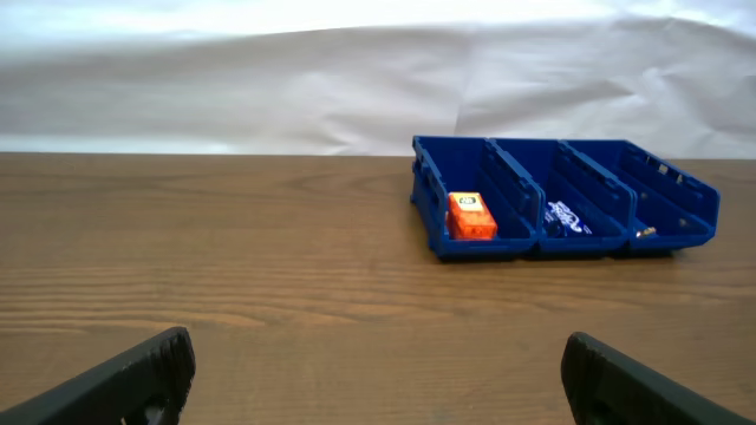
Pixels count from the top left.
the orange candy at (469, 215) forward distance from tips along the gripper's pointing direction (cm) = 29
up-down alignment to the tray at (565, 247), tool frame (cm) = down 13
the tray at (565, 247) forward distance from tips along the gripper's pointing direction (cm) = 28
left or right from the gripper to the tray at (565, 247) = right
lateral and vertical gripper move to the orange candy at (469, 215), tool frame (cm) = right 8; down 11
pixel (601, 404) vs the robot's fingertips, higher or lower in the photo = lower
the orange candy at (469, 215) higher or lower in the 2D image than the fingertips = higher
